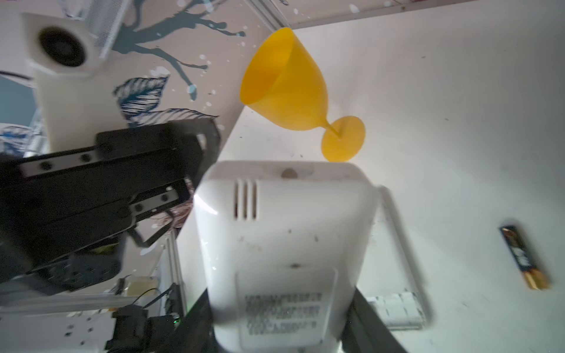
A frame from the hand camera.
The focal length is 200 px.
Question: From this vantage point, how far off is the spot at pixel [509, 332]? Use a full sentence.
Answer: The range from the camera to the spot at pixel [509, 332] is 15.0 cm.

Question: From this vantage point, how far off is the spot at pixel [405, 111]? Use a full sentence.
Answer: The range from the camera to the spot at pixel [405, 111] is 25.6 cm.

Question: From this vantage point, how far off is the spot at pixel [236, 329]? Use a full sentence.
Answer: The range from the camera to the spot at pixel [236, 329] is 6.6 cm.

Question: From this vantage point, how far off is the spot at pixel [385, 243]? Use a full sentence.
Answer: The range from the camera to the spot at pixel [385, 243] is 21.4 cm.

